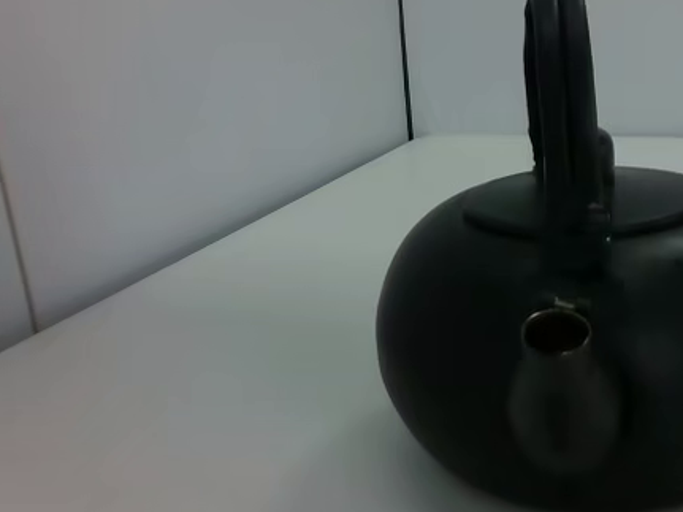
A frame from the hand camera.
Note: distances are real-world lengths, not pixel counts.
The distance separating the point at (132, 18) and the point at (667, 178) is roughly 13.5 inches.
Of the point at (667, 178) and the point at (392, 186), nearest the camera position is the point at (667, 178).
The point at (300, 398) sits 15.4 inches from the camera.
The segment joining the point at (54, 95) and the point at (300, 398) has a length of 8.8 inches.
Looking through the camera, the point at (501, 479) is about 11.1 inches away.
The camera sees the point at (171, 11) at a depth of 22.5 inches.
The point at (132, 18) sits 21.5 inches from the camera.
